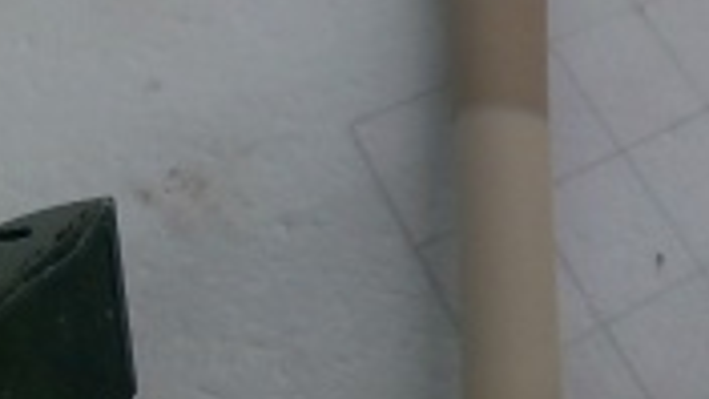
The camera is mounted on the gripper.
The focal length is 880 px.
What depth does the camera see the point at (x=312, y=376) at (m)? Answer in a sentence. The point at (x=312, y=376) sits 0.126 m from the camera.
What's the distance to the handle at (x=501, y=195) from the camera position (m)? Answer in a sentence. The z-distance from the camera to the handle at (x=501, y=195) is 0.137 m.
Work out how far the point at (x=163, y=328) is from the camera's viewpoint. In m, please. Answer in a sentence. The camera sees the point at (x=163, y=328) at a depth of 0.129 m.
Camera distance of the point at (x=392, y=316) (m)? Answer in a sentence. From the lens, the point at (x=392, y=316) is about 0.130 m away.
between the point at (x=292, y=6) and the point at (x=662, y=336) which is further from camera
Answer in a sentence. As for the point at (x=292, y=6) and the point at (x=662, y=336), the farther away is the point at (x=292, y=6).
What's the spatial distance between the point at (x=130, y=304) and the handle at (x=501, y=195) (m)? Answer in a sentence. The Euclidean distance from the point at (x=130, y=304) to the handle at (x=501, y=195) measures 0.058 m.
